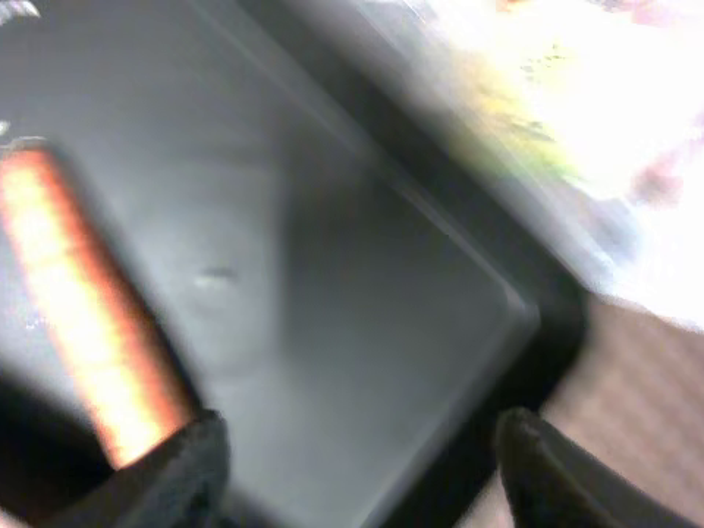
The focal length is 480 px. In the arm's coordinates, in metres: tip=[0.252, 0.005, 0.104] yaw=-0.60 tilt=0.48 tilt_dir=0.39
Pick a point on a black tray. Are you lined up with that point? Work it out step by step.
Black tray: at (370, 308)
Spot straight below the gripper: (282, 329)
Error right in the image ≈ 0.038 m
Error up in the image ≈ 0.008 m
Image right, in the arm's axes = (cos(yaw), sin(yaw)) = (cos(-0.60), sin(-0.60)) = (0.825, -0.565)
Image up, in the arm's axes = (-sin(yaw), cos(yaw)) = (0.565, 0.825)
Move = error right × image right + error up × image up = 0.038 × (0.825, -0.565) + 0.008 × (0.565, 0.825) = (0.036, -0.015) m
Goal = tip + move = (0.252, 0.005) + (0.036, -0.015) = (0.288, -0.010) m
Distance to move = √(0.036² + (-0.015)²) = 0.039 m
Lined up (within 0.02 m)? 0.039 ≥ 0.02, so no
